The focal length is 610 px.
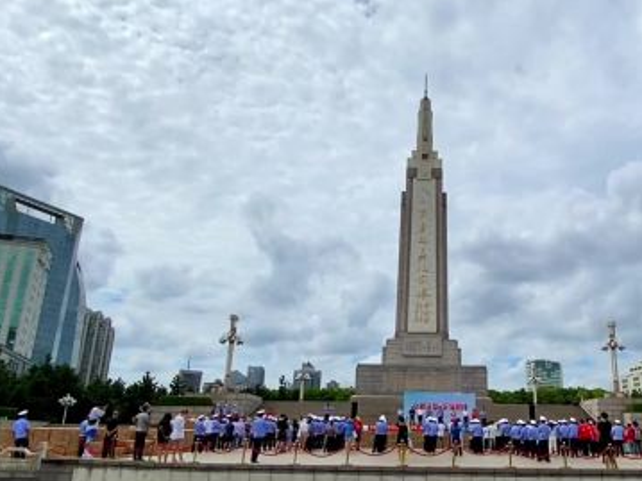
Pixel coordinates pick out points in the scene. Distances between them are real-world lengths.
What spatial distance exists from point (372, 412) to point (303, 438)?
13.3 meters

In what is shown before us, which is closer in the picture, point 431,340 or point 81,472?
point 81,472

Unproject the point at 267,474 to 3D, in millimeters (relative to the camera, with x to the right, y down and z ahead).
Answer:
(-1206, 5603, 14790)

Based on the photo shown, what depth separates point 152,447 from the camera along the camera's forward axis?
20.2 metres

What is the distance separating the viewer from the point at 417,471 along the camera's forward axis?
1407cm

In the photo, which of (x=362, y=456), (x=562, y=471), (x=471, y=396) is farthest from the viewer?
(x=471, y=396)

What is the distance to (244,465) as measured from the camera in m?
15.1

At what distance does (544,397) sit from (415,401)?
52.4 ft

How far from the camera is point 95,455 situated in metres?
20.3

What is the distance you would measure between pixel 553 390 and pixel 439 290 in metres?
15.8

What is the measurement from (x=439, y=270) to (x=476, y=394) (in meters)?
8.89

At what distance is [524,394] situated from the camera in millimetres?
41874

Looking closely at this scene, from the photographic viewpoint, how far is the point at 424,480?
552 inches

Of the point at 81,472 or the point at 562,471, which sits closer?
the point at 562,471

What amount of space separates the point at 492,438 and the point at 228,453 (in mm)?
9391

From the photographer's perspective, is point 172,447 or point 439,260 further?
point 439,260

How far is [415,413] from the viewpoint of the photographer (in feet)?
98.8

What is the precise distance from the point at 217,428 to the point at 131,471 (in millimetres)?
4980

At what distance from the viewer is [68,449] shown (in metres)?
23.1

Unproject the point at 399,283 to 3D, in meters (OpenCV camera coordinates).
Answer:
(5.50, 2.99, 41.57)

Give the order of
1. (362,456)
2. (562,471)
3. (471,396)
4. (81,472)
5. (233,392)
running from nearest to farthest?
(562,471)
(81,472)
(362,456)
(471,396)
(233,392)

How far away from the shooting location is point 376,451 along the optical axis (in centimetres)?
1904

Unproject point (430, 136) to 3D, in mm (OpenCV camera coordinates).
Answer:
(8459, -7853, 46413)
